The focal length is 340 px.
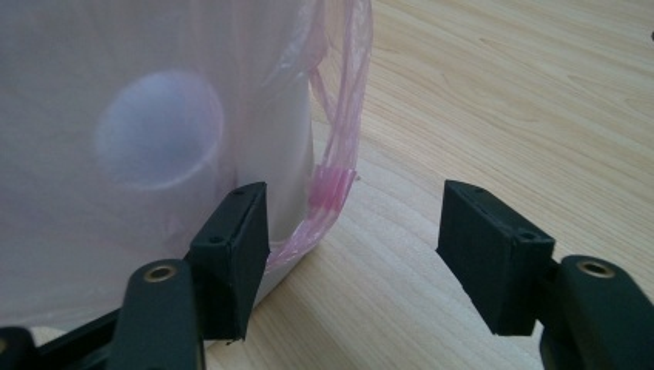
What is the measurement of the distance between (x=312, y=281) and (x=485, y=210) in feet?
0.352

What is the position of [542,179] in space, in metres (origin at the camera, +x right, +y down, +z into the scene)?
(0.129, -0.004, 0.198)

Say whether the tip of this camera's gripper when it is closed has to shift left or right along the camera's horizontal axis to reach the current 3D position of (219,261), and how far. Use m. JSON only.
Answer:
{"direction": "left", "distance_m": 0.031}

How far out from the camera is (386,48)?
0.285 metres

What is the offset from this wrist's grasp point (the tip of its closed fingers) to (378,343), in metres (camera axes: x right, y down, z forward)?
(0.015, 0.063, 0.040)

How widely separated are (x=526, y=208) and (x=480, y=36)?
17.5 cm

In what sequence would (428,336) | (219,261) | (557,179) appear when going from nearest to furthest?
(219,261), (428,336), (557,179)

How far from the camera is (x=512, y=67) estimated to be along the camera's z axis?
25.9 centimetres

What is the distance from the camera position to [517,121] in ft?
0.742

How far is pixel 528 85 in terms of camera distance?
0.809 ft

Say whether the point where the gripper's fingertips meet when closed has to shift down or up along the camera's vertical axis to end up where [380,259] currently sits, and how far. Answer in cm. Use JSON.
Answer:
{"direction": "down", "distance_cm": 3.0}

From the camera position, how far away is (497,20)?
0.980ft

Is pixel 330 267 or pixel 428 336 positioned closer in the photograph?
pixel 428 336

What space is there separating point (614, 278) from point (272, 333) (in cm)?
13.4

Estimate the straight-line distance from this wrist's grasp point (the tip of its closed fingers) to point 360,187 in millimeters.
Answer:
91

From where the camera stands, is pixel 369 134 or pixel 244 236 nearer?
pixel 244 236

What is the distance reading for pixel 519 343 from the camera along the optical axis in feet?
0.488

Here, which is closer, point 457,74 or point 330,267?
point 330,267

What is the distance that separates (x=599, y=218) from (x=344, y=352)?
0.508 ft

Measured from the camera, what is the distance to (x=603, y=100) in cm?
23.3

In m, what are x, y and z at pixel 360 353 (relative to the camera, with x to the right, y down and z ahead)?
(0.016, 0.075, 0.150)

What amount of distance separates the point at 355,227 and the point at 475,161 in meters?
0.089

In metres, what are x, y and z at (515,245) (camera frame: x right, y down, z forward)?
(0.041, 0.013, 0.071)

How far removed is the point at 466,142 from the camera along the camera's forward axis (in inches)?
8.59

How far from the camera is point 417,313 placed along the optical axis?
0.520ft

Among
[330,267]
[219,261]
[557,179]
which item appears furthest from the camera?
[557,179]

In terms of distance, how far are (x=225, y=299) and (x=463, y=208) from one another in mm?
64
